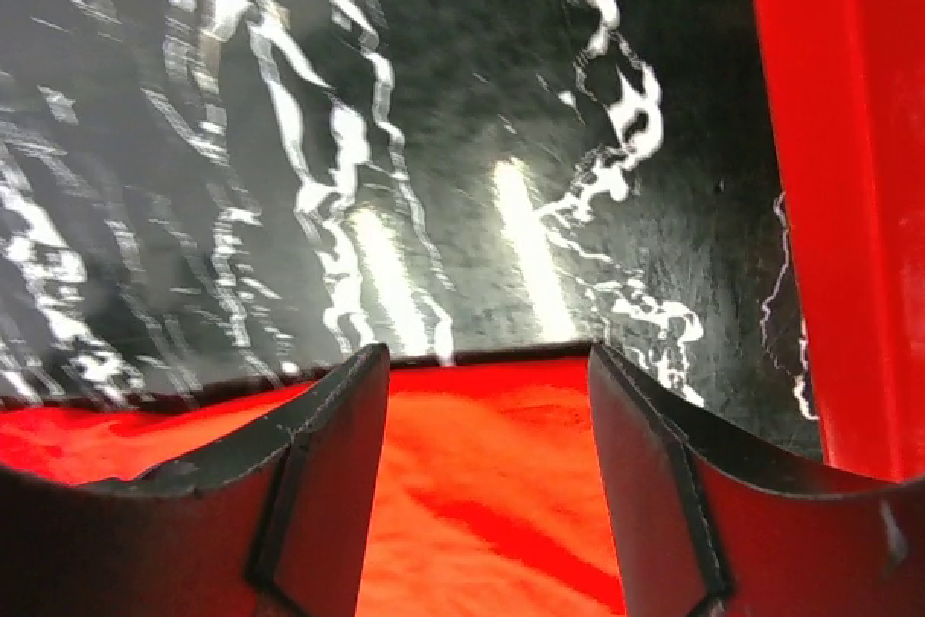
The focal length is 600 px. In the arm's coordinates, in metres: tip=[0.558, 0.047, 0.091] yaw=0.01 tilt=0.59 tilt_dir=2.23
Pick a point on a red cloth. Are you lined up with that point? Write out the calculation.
Red cloth: pixel (489, 547)
Where the gripper would land: (567, 256)
Gap right in the picture ≈ -0.032 m
Gap up in the picture ≈ -0.153 m
Picture right, in the arm's axes = (cos(yaw), sin(yaw)) = (cos(0.01), sin(0.01)) = (1.000, 0.010)
Picture up, in the arm's axes = (-sin(yaw), cos(yaw)) = (-0.010, 1.000)
Move = gap right × picture right + gap up × picture up = -0.032 × (1.000, 0.010) + (-0.153) × (-0.010, 1.000) = (-0.030, -0.153) m
Goal = tip + move = (0.558, 0.047) + (-0.030, -0.153) = (0.528, -0.106) m
Length of the move = √((-0.030)² + (-0.153)²) = 0.156 m
Lined up (within 0.02 m)? 0.156 ≥ 0.02, so no
